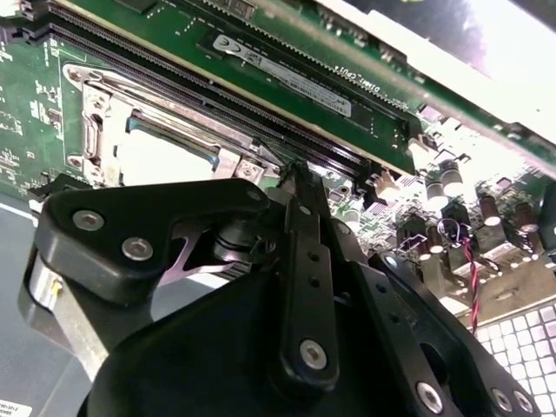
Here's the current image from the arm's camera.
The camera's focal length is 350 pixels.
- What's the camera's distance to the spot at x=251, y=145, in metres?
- 0.151 metres.
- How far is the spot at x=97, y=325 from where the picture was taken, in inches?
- 2.6 inches.
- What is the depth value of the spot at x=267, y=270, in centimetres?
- 9.3 centimetres.
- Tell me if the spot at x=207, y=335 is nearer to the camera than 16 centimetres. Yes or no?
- Yes.
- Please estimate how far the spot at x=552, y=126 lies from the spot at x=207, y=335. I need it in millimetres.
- 68 millimetres.
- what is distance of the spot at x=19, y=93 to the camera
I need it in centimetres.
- 15.6 centimetres.
